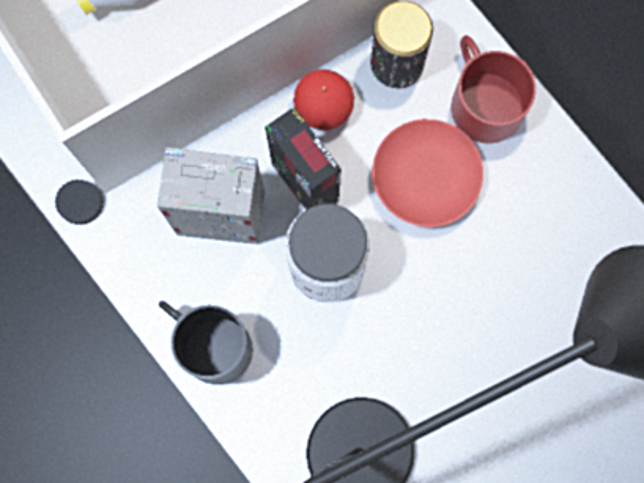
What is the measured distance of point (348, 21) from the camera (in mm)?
1220

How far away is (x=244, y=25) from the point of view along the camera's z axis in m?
1.317

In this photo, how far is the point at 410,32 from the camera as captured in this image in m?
1.191

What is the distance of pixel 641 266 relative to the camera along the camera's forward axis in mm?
862

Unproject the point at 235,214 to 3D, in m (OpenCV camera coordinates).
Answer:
(-0.086, -0.027, 1.114)

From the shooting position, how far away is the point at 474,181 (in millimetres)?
1267

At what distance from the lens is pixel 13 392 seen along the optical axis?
73.82 inches

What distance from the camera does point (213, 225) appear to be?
1184 millimetres

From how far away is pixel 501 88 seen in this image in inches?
51.25

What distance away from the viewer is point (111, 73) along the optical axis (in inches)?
51.41
